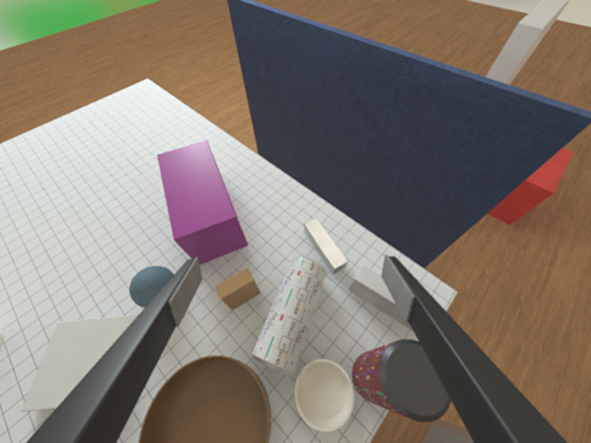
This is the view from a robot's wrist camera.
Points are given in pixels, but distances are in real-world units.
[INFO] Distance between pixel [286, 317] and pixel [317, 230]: 143 mm
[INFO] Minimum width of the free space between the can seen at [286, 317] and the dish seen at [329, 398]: 6 mm
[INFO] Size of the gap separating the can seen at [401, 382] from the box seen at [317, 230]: 107 mm
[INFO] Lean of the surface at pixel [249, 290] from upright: 0°
